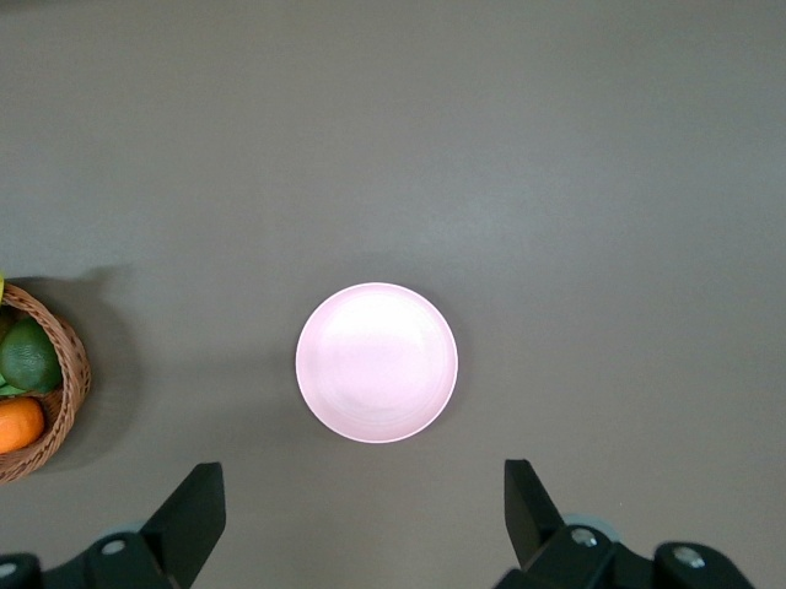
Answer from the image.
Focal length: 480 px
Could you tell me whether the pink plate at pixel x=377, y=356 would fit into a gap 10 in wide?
yes
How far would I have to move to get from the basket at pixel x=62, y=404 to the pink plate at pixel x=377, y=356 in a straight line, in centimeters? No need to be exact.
39 cm
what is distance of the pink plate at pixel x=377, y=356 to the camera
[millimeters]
597 mm
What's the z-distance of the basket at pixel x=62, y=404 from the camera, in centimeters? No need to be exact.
58 cm
